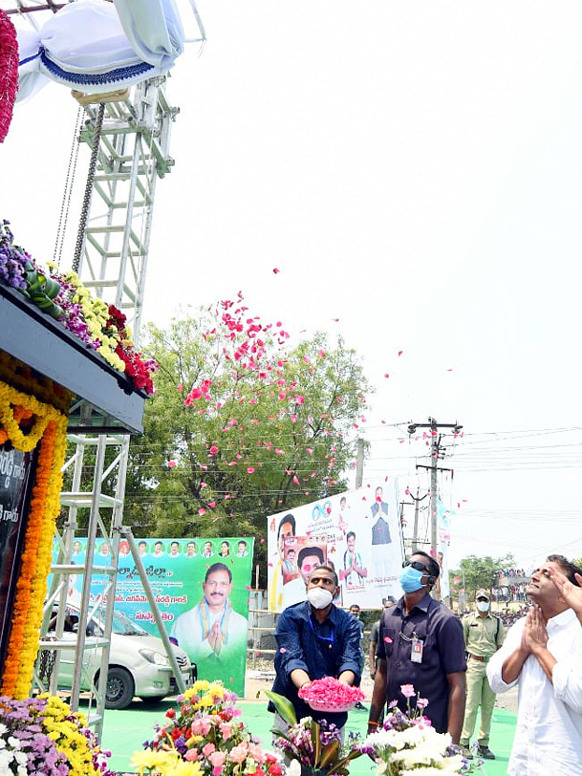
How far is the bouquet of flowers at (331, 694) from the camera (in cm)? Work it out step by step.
Edge pixels: (298, 690), (363, 699)
Real span ≈ 27.3 cm
Apparent span = √((363 - 298)² + (699 - 690)²) = 66 px
Focal length ≈ 800 px
Distance = focal length · real span / apparent span = 800 · 27.3 / 66 = 330.9 cm
